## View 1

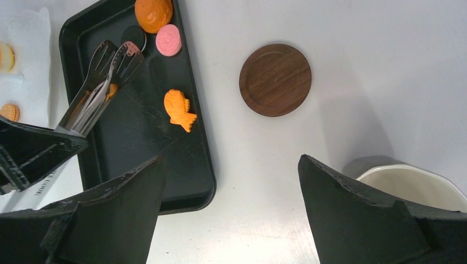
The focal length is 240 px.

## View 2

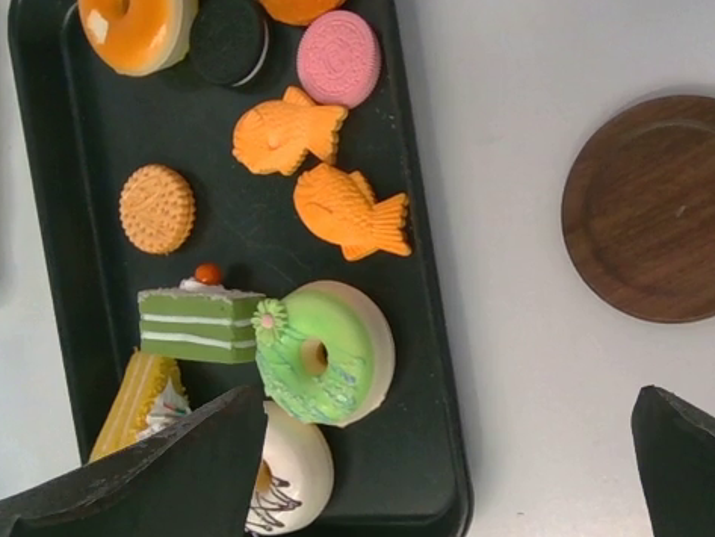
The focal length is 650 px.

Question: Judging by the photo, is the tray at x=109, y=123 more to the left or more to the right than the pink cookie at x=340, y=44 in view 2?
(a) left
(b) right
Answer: (a)

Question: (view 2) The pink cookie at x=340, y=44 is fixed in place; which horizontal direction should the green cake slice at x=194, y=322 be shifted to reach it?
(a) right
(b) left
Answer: (a)

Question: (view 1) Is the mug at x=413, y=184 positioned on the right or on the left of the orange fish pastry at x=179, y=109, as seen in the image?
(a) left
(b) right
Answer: (b)

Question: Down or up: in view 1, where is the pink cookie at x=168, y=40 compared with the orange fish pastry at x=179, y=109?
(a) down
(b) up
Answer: (b)

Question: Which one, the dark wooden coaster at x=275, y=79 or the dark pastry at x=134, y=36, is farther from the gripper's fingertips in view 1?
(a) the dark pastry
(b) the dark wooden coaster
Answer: (a)

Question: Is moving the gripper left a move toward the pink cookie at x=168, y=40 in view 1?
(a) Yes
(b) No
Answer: (a)

